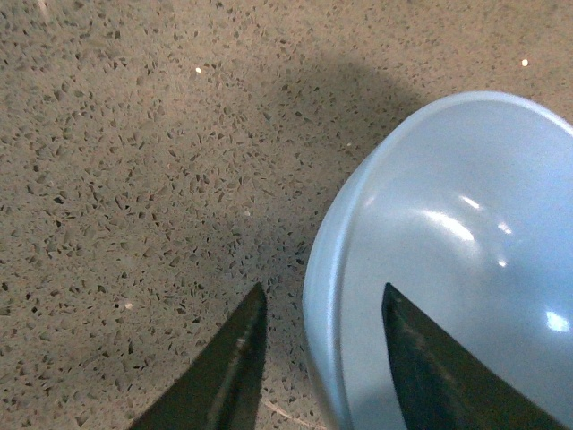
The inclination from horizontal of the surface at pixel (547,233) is 73°.
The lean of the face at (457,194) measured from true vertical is 52°.
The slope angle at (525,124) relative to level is 72°.
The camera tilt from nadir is 25°.
